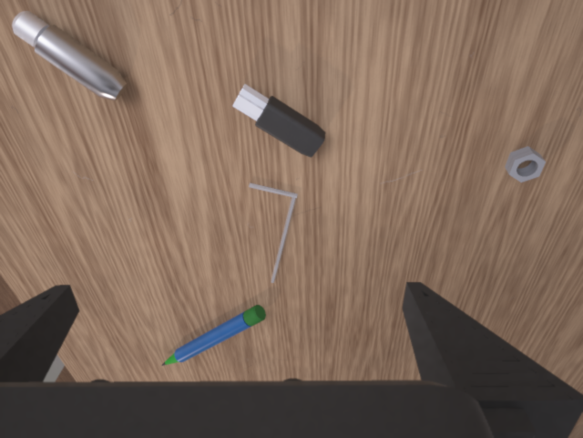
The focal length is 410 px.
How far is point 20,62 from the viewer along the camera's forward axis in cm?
22.5

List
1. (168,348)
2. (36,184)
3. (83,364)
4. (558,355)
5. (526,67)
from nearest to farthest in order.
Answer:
1. (526,67)
2. (36,184)
3. (558,355)
4. (168,348)
5. (83,364)

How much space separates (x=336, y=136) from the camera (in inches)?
9.13

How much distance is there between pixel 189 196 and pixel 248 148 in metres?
0.06

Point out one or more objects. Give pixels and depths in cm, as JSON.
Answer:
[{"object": "plug", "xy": [281, 121], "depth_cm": 21.5}, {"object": "hex key", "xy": [287, 222], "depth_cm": 27.2}, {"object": "marker", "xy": [218, 334], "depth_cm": 34.6}, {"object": "nut", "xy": [528, 170], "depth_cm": 22.8}]

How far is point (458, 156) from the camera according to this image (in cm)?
23.1

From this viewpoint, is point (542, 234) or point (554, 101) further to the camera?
point (542, 234)

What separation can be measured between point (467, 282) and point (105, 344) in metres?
0.34

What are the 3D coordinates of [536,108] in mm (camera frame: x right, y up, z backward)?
(126, 57, -209)

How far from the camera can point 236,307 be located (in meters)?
0.34

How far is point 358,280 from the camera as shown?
0.30 metres

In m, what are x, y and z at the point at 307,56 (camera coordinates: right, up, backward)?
(0.008, 0.082, -0.206)

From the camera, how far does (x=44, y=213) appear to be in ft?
0.97

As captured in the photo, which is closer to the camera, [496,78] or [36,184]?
[496,78]

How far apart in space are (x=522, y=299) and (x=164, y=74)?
28.6 cm

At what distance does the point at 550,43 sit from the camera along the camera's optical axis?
19.0 cm

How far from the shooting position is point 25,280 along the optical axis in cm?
34.9

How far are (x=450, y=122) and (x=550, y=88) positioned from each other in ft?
0.16
